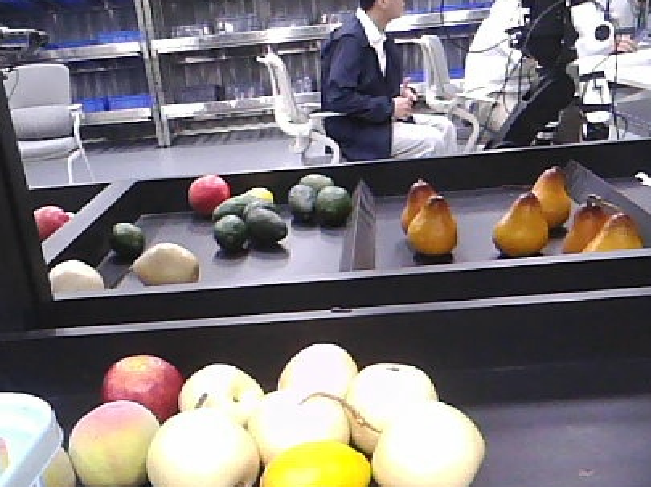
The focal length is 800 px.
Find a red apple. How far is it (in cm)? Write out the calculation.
Pixel: (208, 188)
Edges: (192, 208), (221, 178)
Size in the image = sqrt((221 - 192)^2 + (208 - 178)^2) = 42 px
Real size ≈ 8.0 cm
Distance = focal length * real size / size in the image = 800 * 8.0 / 42 = 152.4 cm
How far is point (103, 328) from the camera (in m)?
0.840
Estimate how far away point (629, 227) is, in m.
0.977
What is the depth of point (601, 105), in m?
2.187
